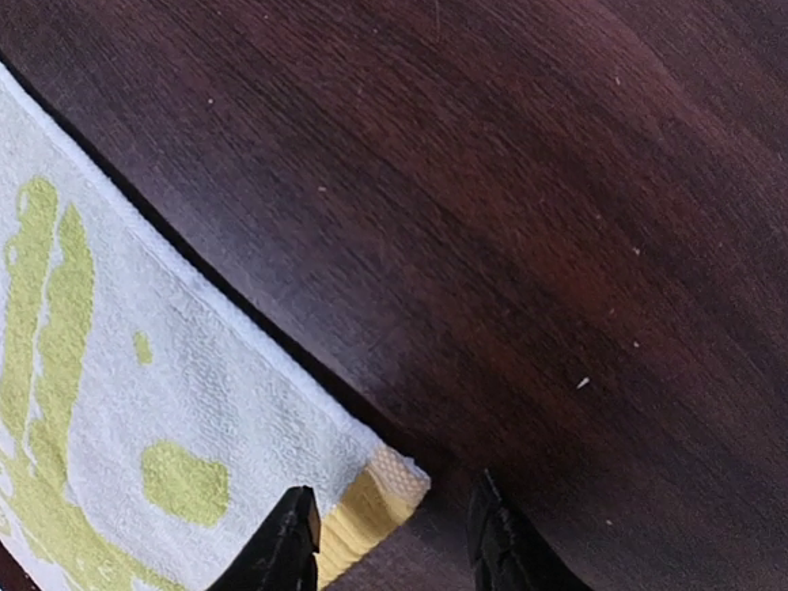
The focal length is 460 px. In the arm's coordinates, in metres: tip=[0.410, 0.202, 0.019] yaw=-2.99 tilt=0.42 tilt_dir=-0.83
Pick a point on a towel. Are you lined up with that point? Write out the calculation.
Towel: at (131, 424)
Spot straight below the gripper: (399, 497)
Gap right in the picture ≈ -0.083 m
Gap up in the picture ≈ 0.006 m
Picture right, in the arm's axes = (cos(yaw), sin(yaw)) = (cos(-2.99), sin(-2.99)) = (-0.989, -0.151)
Picture up, in the arm's axes = (-sin(yaw), cos(yaw)) = (0.151, -0.989)
Move = gap right · picture right + gap up · picture up = -0.083 · (-0.989, -0.151) + 0.006 · (0.151, -0.989) = (0.083, 0.007) m
Target = tip + move = (0.410, 0.202) + (0.083, 0.007) = (0.493, 0.209) m
Distance to move = √(0.083² + 0.007²) = 0.083 m
Lined up (within 0.02 m)? 0.083 ≥ 0.02, so no
